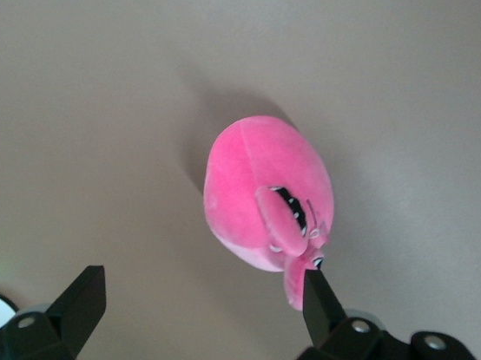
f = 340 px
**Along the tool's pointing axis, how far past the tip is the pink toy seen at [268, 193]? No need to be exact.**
13 cm

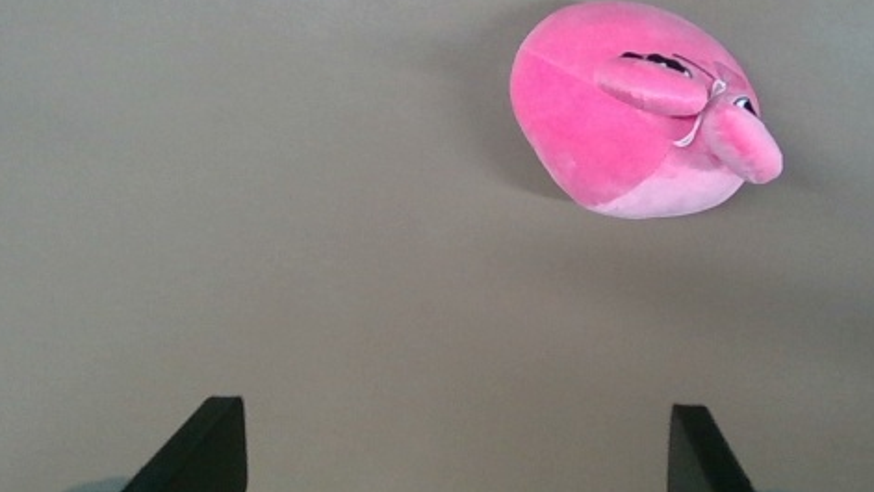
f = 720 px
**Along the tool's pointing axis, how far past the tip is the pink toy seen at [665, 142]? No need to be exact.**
29 cm

